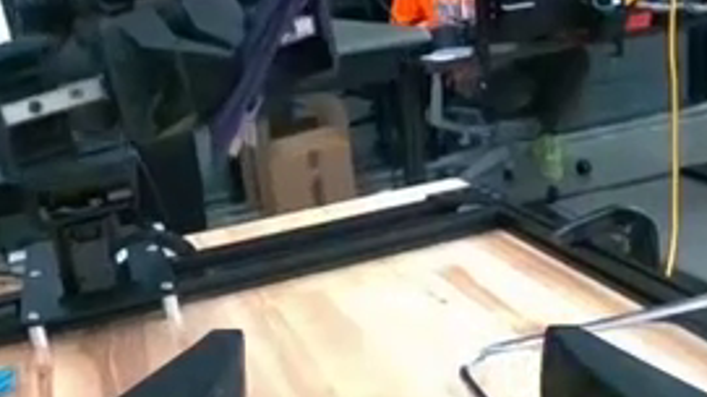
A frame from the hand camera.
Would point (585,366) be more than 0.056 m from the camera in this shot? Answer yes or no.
Yes.
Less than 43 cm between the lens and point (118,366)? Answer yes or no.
No.
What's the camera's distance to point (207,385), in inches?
3.3 in.
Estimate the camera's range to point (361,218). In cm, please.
84.3 cm.
